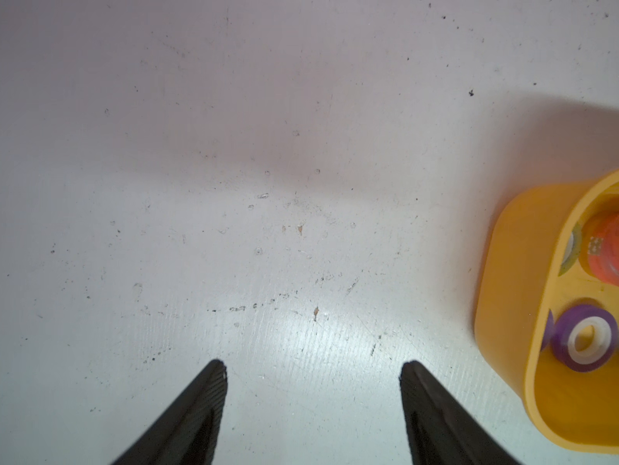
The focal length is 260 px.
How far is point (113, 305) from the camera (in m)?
0.189
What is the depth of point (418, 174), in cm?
19.3
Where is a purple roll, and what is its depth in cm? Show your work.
Position in the image: (585, 315)
Endpoints: (572, 369), (596, 307)
Size in pixels = √((596 − 572)² + (369 − 307)²) = 66 px
Actual size ≈ 5.2 cm
Distance = focal length × actual size ÷ size in pixels = 260 × 5.2 ÷ 66 = 20.5 cm
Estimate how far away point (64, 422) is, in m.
0.197
